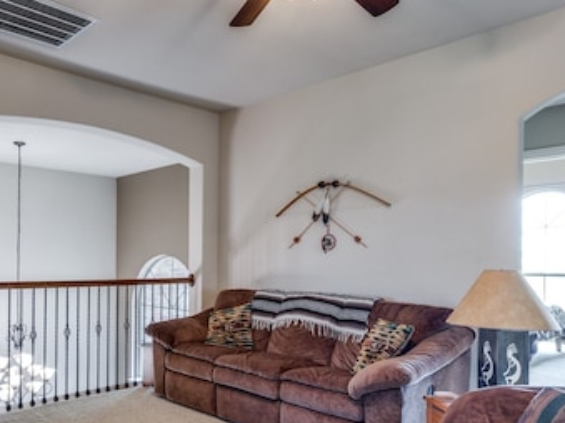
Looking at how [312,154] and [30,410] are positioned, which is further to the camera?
[312,154]

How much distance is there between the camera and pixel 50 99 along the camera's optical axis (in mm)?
3561

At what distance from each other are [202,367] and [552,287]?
667 cm

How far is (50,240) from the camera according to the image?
266 inches

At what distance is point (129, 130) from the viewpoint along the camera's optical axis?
13.6 ft

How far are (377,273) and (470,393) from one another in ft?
6.13

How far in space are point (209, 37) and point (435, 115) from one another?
1.70 m

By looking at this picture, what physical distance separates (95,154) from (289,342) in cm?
392

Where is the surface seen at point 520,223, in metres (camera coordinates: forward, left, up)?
(3.36, -1.45, -0.10)

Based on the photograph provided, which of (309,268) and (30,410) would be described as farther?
(309,268)

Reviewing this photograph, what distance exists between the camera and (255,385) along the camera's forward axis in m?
3.17

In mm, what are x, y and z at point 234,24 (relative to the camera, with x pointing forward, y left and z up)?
(2606, 278, 979)

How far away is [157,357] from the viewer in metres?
3.90

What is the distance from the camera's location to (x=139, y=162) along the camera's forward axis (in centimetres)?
656

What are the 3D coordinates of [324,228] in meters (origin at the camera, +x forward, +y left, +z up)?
(4.22, -0.32, -0.17)

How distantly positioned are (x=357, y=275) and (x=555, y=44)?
1.92 metres

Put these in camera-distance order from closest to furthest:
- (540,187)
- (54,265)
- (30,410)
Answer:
(30,410)
(54,265)
(540,187)

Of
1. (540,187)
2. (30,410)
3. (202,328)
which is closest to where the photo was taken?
(30,410)

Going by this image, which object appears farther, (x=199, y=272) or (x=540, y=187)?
(x=540, y=187)

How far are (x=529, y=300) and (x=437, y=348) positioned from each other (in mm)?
642

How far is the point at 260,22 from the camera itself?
314cm

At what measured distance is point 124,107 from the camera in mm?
4121

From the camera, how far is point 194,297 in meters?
4.77
